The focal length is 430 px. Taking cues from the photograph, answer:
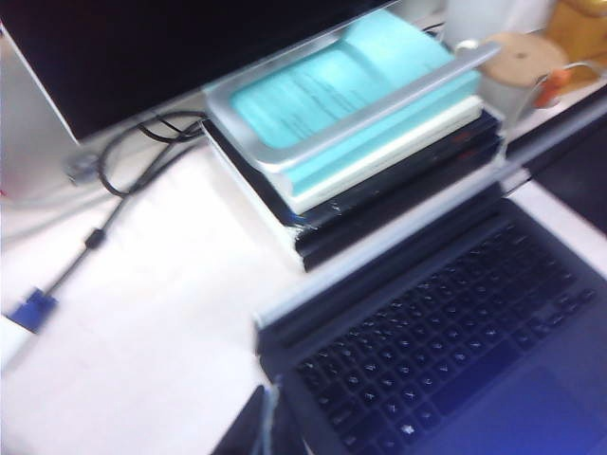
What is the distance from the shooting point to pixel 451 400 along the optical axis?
1.176ft

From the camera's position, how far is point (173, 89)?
12.89 inches

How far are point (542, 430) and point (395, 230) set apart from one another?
0.225 meters

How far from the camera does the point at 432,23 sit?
0.678 m

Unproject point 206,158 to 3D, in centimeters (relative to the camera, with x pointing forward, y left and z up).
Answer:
(54.7, 13.4, 8.9)

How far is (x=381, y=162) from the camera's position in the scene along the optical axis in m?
0.454

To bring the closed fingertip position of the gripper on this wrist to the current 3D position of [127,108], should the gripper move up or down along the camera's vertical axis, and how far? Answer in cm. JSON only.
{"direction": "up", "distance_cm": 12.6}

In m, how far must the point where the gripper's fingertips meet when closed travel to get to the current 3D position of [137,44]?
0.271

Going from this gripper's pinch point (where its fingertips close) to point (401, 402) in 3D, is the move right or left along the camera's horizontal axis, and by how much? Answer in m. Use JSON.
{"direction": "right", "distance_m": 0.084}

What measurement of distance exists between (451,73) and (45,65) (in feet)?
1.243

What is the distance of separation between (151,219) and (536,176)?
45.0 centimetres

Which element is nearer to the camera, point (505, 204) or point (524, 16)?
point (505, 204)

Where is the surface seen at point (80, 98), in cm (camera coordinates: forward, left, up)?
(28.9, 15.5, 8.7)

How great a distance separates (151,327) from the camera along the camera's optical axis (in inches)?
16.60

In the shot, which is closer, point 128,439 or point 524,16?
point 128,439

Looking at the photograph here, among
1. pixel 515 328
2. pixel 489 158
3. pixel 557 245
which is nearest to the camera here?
pixel 515 328

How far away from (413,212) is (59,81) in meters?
0.357

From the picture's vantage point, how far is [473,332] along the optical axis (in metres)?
0.390

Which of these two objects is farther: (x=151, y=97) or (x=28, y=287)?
(x=28, y=287)

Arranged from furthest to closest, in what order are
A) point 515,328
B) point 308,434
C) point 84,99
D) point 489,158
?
point 489,158, point 515,328, point 308,434, point 84,99

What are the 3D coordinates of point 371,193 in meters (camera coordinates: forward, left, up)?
(0.448, -0.062, 0.036)

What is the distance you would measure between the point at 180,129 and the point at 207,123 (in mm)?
60

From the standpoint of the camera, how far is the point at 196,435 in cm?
36.6

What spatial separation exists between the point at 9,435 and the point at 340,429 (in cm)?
28.7

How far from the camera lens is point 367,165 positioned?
441mm

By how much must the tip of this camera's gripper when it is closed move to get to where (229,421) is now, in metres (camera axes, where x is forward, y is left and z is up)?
(0.276, 0.062, -0.128)

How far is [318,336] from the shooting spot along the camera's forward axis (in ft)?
1.290
